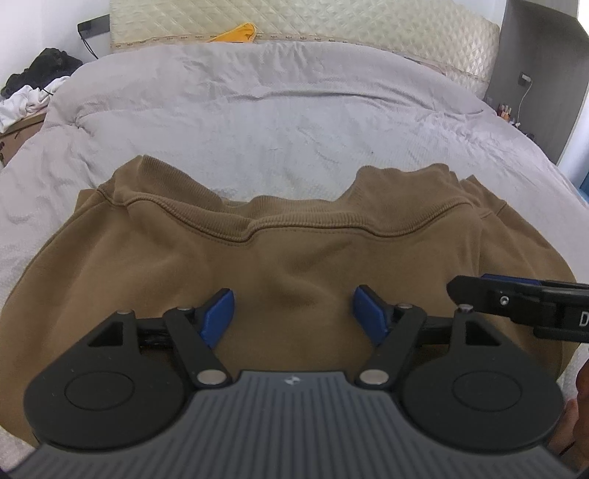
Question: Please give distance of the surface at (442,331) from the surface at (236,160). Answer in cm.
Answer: Estimated: 39.8 centimetres.

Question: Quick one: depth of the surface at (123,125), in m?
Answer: Approximately 0.495 metres.

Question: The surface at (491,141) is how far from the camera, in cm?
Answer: The surface at (491,141) sits about 70.9 centimetres away.

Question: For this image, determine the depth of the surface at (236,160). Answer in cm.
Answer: 42.5 centimetres.

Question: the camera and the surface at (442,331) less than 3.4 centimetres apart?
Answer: no

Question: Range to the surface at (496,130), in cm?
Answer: The surface at (496,130) sits about 77.8 centimetres away.

